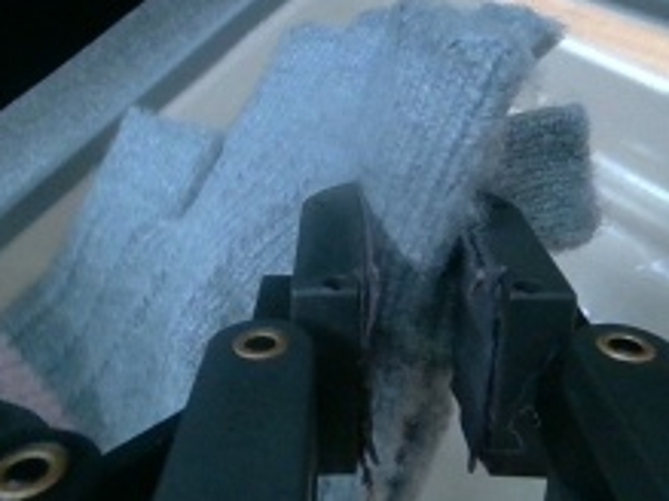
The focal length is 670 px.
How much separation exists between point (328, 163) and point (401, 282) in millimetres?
39

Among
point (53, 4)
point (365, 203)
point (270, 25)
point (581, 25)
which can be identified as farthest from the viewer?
point (53, 4)

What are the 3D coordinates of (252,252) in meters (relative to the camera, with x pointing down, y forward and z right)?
(0.000, 0.137, -0.017)

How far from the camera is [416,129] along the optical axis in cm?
9.9

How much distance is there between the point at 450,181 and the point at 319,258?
0.077 feet

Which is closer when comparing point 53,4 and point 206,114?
point 206,114

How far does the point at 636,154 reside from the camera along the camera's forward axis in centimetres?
24.4

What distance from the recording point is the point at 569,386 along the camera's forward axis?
71mm

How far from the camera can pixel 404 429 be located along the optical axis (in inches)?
3.95

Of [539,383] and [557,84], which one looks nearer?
[539,383]

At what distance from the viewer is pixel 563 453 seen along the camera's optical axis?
0.071m

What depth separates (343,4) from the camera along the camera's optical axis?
0.859 ft

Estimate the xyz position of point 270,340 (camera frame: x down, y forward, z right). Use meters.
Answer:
(0.010, 0.073, -0.007)

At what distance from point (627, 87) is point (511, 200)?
0.483 feet

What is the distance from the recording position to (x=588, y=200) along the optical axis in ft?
0.374

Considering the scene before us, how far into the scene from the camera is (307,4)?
25.2cm

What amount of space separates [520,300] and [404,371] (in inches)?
1.11

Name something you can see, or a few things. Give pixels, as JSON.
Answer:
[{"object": "glove", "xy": [303, 181]}]
